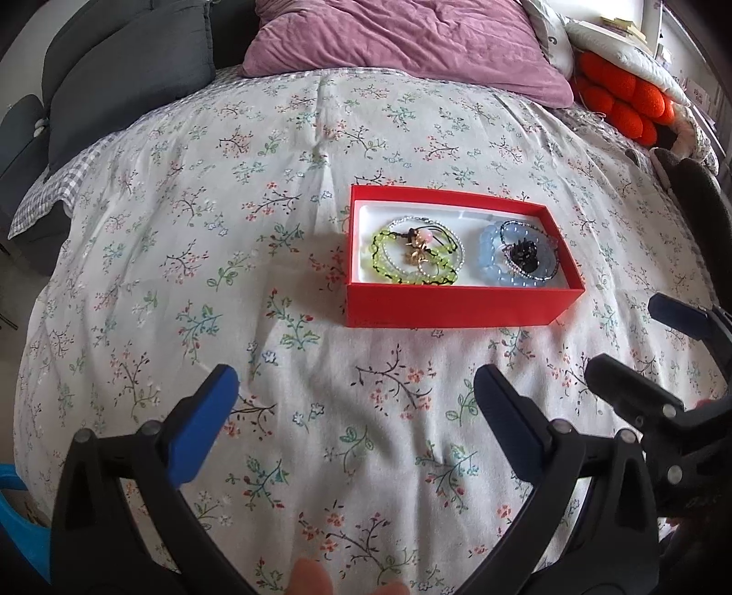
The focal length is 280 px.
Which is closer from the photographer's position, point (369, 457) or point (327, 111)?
point (369, 457)

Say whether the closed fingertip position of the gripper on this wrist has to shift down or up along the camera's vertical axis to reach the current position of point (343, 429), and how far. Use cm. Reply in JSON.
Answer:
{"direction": "down", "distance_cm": 5.6}

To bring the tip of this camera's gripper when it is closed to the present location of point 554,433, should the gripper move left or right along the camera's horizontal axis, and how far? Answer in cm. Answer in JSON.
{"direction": "right", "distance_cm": 5.5}

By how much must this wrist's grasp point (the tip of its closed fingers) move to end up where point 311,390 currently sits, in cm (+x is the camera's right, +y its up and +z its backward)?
(-2.8, -3.4, -4.7)

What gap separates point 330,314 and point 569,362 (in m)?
0.206

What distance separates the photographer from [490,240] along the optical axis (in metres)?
0.199

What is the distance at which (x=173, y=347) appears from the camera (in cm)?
18.9

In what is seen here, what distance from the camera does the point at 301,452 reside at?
0.156 meters

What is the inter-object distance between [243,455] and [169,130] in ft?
1.652

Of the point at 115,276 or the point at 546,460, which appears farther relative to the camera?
the point at 115,276

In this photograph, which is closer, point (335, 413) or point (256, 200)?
point (335, 413)

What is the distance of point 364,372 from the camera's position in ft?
0.603

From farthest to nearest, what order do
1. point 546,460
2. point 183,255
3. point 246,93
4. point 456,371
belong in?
1. point 246,93
2. point 183,255
3. point 456,371
4. point 546,460

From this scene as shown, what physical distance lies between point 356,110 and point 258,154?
145 millimetres

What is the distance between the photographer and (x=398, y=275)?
0.187m

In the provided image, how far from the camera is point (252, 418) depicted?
0.537 feet

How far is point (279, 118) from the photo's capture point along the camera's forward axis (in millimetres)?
326

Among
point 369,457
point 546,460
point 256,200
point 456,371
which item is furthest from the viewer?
point 256,200

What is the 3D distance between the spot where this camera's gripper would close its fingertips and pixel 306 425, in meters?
0.072

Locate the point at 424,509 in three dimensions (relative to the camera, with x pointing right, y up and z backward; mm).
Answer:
(45, -141, -134)

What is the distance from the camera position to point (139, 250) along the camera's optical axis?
254 millimetres

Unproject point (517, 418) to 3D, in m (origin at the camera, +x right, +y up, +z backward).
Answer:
(0.049, -0.039, -0.067)

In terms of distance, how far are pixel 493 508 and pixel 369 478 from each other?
3.64 inches

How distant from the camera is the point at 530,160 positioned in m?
0.321

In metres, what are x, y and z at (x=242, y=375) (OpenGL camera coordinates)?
(-0.078, -0.061, -0.179)

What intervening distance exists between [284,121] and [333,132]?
74mm

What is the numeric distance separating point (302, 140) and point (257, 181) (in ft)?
0.291
